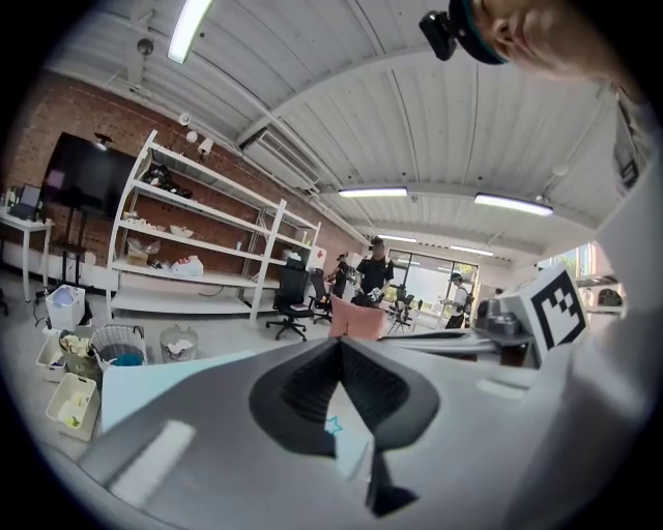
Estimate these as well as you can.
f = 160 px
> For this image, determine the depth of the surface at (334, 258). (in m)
Around 4.832 meters
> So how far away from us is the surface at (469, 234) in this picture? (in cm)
Around 305.3 centimeters
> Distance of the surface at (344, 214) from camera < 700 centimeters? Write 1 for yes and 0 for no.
1
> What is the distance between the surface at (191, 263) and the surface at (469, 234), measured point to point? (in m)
Around 5.251 meters
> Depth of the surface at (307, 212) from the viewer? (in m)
Around 3.580 meters
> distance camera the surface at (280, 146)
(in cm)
Around 187.0 centimeters
